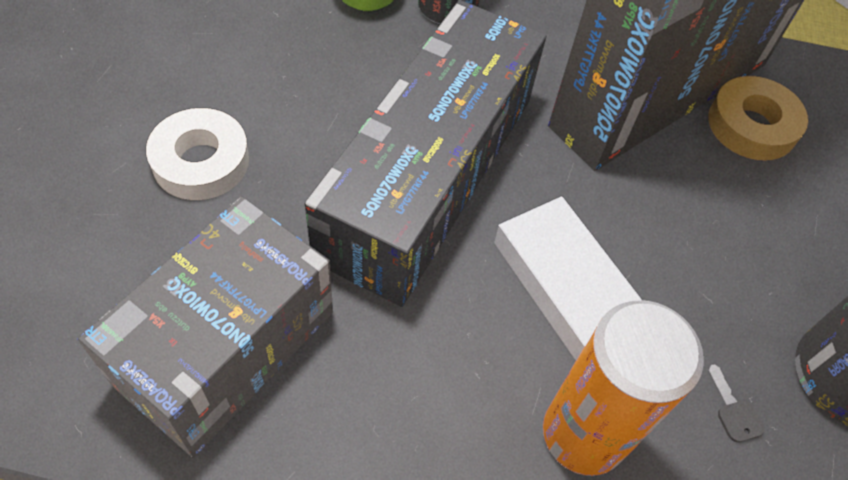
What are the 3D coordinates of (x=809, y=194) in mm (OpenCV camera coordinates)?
(297, -35, 595)

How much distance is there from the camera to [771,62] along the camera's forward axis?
2.197ft

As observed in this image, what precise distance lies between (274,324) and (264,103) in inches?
9.05

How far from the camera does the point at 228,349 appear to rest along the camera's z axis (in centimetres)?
42.2

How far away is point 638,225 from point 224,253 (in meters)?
0.299

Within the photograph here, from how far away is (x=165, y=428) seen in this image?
0.442 meters

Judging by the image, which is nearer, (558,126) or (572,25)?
(558,126)

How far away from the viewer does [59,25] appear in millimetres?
637

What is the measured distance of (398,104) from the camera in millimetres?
520

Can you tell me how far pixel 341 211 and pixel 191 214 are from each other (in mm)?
139

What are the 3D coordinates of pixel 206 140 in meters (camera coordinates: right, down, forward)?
(-0.163, -0.074, 0.577)

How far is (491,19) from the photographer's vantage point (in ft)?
1.869

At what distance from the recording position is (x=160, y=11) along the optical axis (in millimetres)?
654

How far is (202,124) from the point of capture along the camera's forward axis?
56.8 centimetres

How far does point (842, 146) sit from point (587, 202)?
0.226m

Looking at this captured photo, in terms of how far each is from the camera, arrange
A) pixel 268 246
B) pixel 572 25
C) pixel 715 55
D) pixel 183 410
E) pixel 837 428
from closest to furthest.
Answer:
pixel 183 410
pixel 268 246
pixel 837 428
pixel 715 55
pixel 572 25

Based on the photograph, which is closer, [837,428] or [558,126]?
[837,428]

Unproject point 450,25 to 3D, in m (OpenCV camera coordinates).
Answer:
(0.019, -0.156, 0.563)

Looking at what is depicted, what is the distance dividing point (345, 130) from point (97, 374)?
0.820 feet

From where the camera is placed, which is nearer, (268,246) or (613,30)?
(268,246)

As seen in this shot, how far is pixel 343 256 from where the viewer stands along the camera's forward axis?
0.504m

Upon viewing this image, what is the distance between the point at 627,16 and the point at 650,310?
20.4cm

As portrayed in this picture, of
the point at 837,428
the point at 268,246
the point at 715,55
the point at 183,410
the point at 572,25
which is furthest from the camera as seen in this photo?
the point at 572,25
